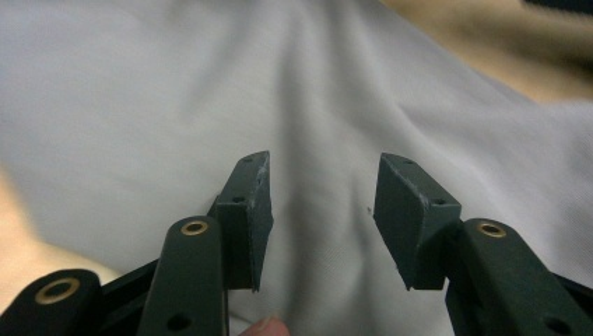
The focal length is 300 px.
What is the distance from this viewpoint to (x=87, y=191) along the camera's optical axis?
5.19 inches

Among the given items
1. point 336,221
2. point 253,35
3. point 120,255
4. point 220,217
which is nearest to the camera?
point 220,217

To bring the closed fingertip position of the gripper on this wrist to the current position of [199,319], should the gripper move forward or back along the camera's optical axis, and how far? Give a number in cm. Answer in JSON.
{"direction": "back", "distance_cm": 6.4}

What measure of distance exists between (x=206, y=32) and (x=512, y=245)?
18.9 centimetres

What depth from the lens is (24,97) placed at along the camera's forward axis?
155mm

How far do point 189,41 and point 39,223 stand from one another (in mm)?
123

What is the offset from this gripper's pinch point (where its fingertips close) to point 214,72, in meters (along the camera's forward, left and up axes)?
(0.061, 0.057, 0.063)

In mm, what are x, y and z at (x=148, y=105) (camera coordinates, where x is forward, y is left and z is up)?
(159, 78, 33)

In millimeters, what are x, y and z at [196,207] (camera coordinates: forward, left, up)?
(133, 44, -17)

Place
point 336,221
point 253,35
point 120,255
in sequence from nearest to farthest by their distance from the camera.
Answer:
1. point 120,255
2. point 336,221
3. point 253,35

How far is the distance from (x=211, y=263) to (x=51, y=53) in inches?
7.32

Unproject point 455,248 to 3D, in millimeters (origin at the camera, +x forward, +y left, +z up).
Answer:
(67, -35, -18)

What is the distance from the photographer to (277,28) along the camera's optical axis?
193 millimetres

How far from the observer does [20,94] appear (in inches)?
6.12

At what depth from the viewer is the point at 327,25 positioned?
0.650 feet

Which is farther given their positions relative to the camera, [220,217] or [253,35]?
[253,35]

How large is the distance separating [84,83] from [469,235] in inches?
7.49

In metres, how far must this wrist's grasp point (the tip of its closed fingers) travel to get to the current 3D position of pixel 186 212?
0.062

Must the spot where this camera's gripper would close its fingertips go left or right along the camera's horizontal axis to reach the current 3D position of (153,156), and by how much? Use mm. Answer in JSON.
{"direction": "left", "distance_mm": 78}

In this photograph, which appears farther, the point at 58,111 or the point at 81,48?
the point at 81,48

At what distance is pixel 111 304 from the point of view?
62mm

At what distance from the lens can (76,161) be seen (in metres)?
0.139

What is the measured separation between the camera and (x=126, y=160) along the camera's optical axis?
14.2cm

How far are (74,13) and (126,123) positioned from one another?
9.7cm

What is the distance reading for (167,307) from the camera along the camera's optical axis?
5.1 cm

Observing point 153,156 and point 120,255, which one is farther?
point 153,156
